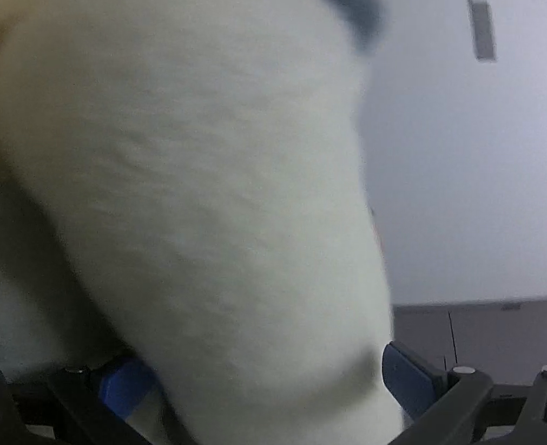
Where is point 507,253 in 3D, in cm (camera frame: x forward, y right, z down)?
(187.3, 122.9, 14.2)

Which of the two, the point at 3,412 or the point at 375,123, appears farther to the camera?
the point at 375,123

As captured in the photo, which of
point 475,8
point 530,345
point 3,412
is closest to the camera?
point 3,412

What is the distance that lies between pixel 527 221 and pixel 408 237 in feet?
2.128

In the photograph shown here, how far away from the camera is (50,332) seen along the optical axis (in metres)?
0.106

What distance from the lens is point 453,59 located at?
154.3 centimetres

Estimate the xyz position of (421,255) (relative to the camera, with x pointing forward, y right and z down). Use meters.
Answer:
(1.993, 0.766, 0.163)

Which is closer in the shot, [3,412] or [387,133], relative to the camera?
[3,412]

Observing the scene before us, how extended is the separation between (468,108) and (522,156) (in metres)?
0.365

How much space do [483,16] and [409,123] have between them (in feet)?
2.030

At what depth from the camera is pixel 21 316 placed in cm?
9.9

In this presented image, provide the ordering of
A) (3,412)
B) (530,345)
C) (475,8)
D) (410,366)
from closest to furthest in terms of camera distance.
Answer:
(3,412) → (410,366) → (475,8) → (530,345)

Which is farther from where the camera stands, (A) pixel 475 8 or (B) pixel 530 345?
(B) pixel 530 345

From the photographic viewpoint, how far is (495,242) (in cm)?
186.2

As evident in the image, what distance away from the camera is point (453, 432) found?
0.068 m

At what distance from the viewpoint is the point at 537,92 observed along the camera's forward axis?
1.497 metres

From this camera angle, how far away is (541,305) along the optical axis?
5.996ft

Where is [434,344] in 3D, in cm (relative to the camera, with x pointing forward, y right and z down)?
(181.4, 79.2, 58.5)

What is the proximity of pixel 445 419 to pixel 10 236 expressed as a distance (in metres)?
0.121

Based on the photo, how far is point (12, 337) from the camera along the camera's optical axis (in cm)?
9.6

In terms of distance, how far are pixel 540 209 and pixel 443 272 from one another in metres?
0.626

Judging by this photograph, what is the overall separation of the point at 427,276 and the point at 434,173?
575 millimetres

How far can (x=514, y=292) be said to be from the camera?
1.956 metres
